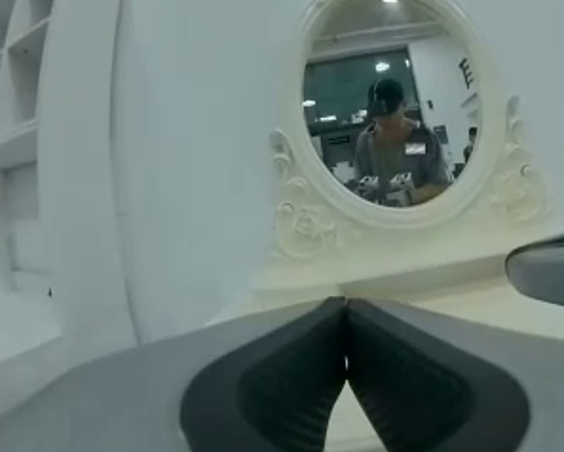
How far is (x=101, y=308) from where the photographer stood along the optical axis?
2.581ft

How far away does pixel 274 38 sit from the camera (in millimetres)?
662

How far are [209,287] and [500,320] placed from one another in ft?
2.230

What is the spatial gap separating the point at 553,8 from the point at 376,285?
3.015ft

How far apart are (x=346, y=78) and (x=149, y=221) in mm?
678

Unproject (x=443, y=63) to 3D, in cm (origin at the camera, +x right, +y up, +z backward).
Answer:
(40.2, 40.6, -57.1)

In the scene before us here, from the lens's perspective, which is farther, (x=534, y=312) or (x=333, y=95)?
(x=333, y=95)

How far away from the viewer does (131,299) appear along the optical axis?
89.5 cm

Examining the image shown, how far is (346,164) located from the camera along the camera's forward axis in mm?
665

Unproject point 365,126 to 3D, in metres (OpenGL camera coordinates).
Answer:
(0.199, 0.240, -0.644)

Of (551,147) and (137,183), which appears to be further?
(137,183)

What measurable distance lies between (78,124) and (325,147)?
69.1 cm

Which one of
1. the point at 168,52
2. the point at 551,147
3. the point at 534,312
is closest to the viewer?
the point at 534,312

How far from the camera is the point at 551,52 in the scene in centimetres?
45.3

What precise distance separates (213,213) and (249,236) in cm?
11.5

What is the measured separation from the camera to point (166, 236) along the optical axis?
824mm

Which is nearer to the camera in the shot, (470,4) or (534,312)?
(534,312)

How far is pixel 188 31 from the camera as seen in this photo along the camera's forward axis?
734mm

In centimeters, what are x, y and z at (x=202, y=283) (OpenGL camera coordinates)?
(-21.7, -16.0, -80.8)

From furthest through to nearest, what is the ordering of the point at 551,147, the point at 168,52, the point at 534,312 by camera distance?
the point at 168,52
the point at 551,147
the point at 534,312

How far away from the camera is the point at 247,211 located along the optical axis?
2.423 ft

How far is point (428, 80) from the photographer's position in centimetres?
58.9

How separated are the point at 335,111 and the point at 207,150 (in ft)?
1.153
